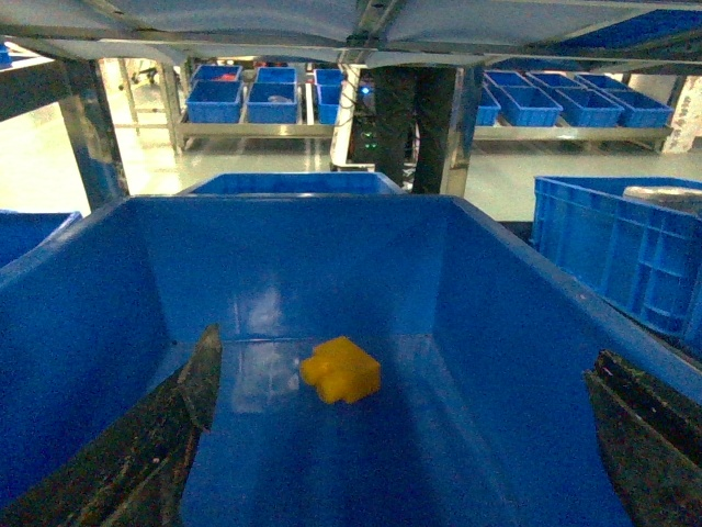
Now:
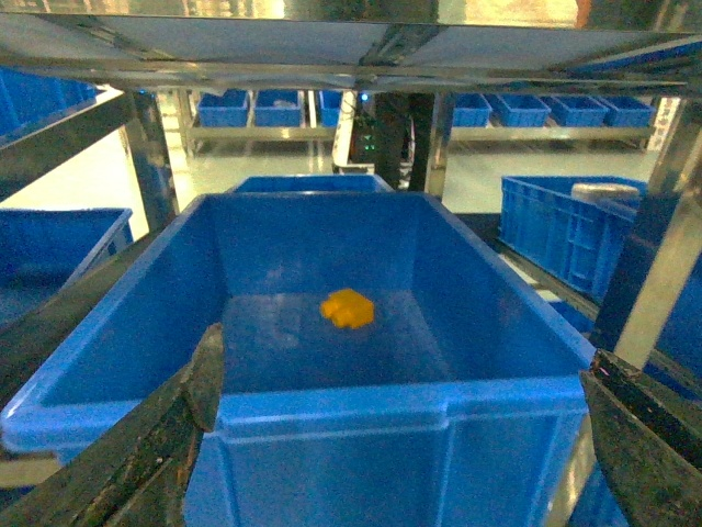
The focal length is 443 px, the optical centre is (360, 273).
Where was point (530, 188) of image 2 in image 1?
[577, 191]
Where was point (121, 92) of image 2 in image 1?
[49, 60]
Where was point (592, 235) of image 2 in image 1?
[683, 256]
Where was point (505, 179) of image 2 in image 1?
[539, 180]
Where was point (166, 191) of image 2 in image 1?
[114, 192]
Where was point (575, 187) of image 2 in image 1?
[628, 190]
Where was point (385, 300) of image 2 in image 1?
[397, 354]
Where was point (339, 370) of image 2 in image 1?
[326, 485]
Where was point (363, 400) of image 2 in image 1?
out of view
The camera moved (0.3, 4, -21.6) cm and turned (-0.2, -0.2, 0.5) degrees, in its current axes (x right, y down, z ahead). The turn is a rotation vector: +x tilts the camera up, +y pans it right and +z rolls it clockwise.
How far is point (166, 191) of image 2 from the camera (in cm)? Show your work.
In image 1: (114, 192)
Lens distortion: small
With the camera's turn undone = (114, 192) rotated by (0.2, 0.2, -0.5) degrees = (115, 193)
Disparity in x = 115 - 166 = -51 px
Pixels from centre = 115 - 360 = -245 px
Depth = (focal length × move right - pixels from centre × move ahead) / disparity = (443 × 0.3 - (-245) × (-21.6)) / (-51) = (132.9 - 5292) / (-51) = -5159.1 / (-51) = 101.2 cm
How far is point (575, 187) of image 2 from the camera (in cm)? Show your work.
In image 1: (628, 190)
Lens distortion: small
With the camera's turn undone = (628, 190) rotated by (0.2, 0.2, -0.5) degrees = (630, 186)
Disparity in x = 630 - 575 = 55 px
Pixels from centre = 630 - 360 = 270 px
Depth = (focal length × move right - pixels from centre × move ahead) / disparity = (443 × 0.3 - 270 × (-21.6)) / 55 = (132.9 - (-5832)) / 55 = 5964.9 / 55 = 108.5 cm
